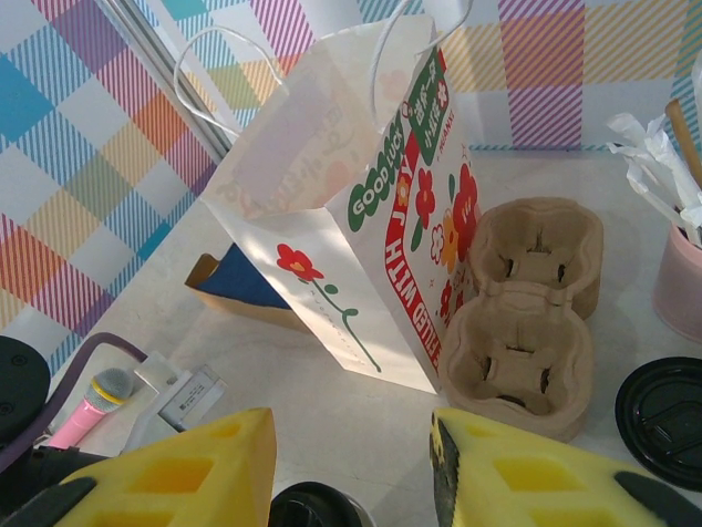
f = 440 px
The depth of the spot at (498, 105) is 58.9cm.
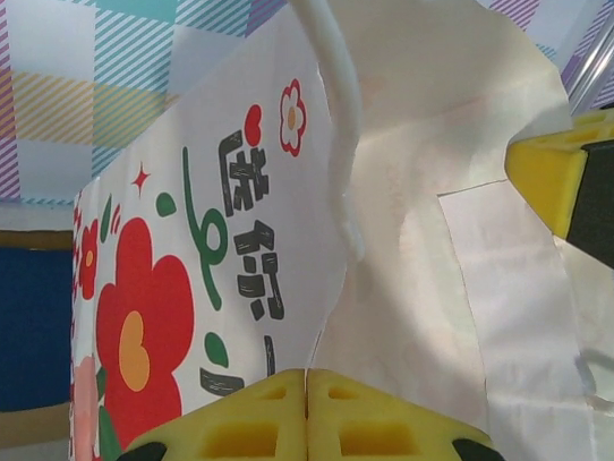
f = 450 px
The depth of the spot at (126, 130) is 59.2cm.
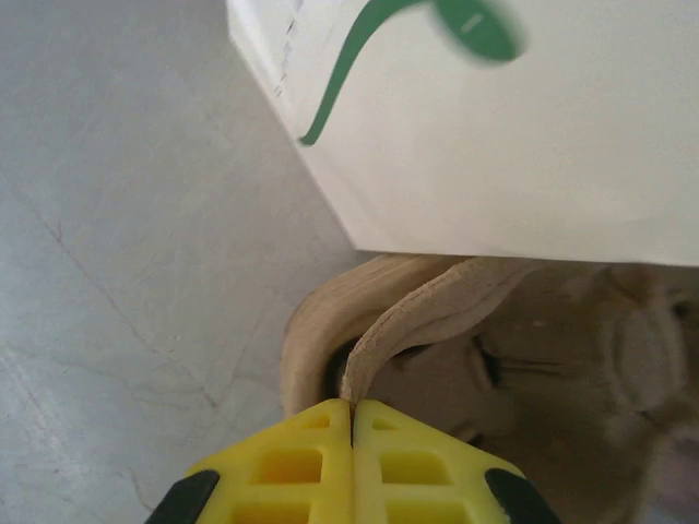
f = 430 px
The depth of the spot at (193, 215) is 18.8cm.
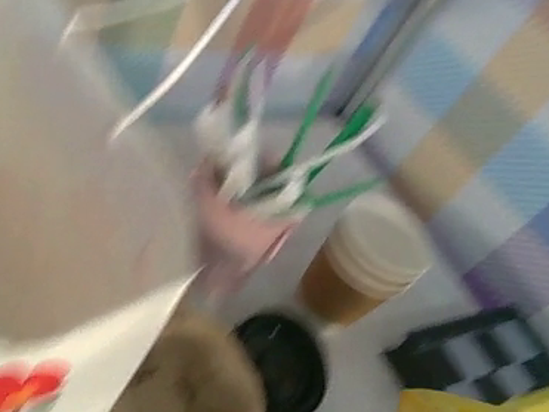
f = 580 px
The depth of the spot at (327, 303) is 55.3cm.
